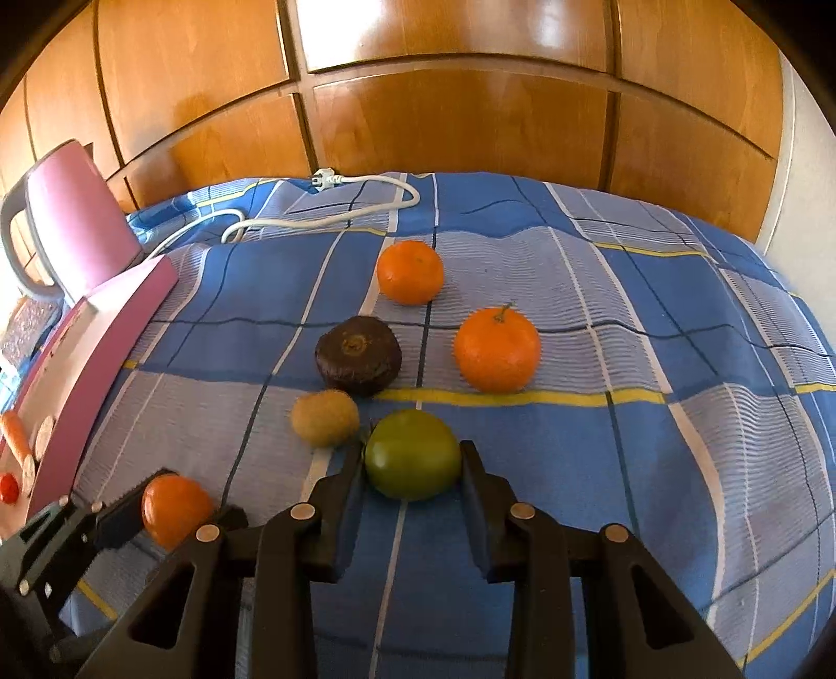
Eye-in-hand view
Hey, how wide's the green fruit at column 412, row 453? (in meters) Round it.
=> 0.03
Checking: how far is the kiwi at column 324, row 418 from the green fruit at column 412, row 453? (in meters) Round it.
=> 0.04
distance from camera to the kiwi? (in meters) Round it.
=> 0.12
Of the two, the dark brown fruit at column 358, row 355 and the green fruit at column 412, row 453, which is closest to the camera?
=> green fruit
